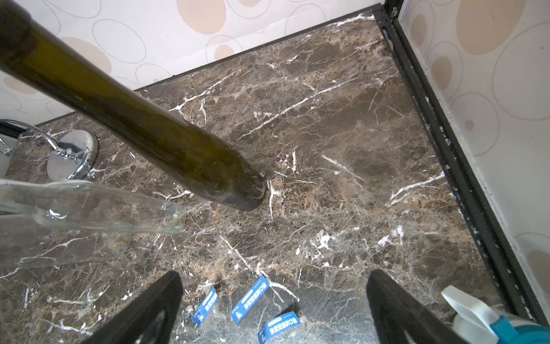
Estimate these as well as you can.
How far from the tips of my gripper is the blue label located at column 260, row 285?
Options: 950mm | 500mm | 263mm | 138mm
263mm
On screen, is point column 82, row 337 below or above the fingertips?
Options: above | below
below
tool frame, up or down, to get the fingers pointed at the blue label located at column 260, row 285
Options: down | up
down
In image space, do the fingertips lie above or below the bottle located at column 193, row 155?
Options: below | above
below
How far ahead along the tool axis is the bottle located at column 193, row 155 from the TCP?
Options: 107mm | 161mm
107mm
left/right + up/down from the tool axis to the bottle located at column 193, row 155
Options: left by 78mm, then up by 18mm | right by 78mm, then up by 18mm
left by 78mm, then up by 18mm
